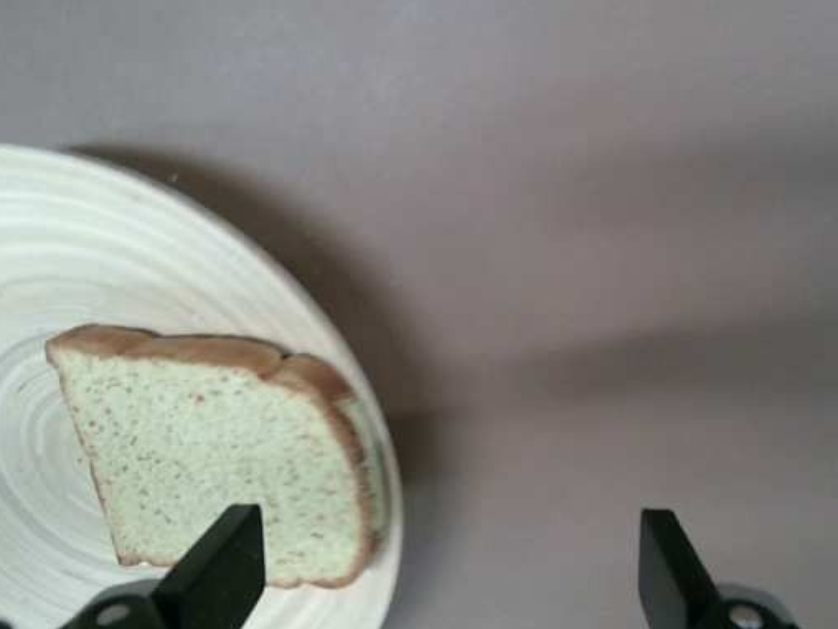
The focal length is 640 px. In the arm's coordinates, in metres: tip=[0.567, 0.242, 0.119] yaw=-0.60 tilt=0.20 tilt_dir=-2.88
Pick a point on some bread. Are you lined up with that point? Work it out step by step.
Bread: pixel (195, 426)
Going straight down, the gripper lands at: (506, 358)
Error right in the image ≈ -0.119 m
Error up in the image ≈ -0.016 m
Image right, in the arm's axes = (cos(yaw), sin(yaw)) = (cos(-0.60), sin(-0.60)) = (0.825, -0.565)
Image up, in the arm's axes = (-sin(yaw), cos(yaw)) = (0.565, 0.825)
Move = error right × image right + error up × image up = -0.119 × (0.825, -0.565) + (-0.016) × (0.565, 0.825) = (-0.107, 0.054) m
Target = tip + move = (0.567, 0.242) + (-0.107, 0.054) = (0.460, 0.296) m
Length of the move = √((-0.107)² + 0.054²) = 0.120 m
Lined up (within 0.02 m)? 0.120 ≥ 0.02, so no
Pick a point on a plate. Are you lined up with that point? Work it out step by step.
Plate: pixel (75, 238)
Going straight down, the gripper lands at: (506, 358)
Error right in the image ≈ -0.172 m
Error up in the image ≈ 0.056 m
Image right, in the arm's axes = (cos(yaw), sin(yaw)) = (cos(-0.60), sin(-0.60)) = (0.825, -0.565)
Image up, in the arm's axes = (-sin(yaw), cos(yaw)) = (0.565, 0.825)
Move = error right × image right + error up × image up = -0.172 × (0.825, -0.565) + 0.056 × (0.565, 0.825) = (-0.110, 0.143) m
Target = tip + move = (0.567, 0.242) + (-0.110, 0.143) = (0.457, 0.385) m
Length of the move = √((-0.110)² + 0.143²) = 0.180 m
Lined up (within 0.02 m)? 0.180 ≥ 0.02, so no
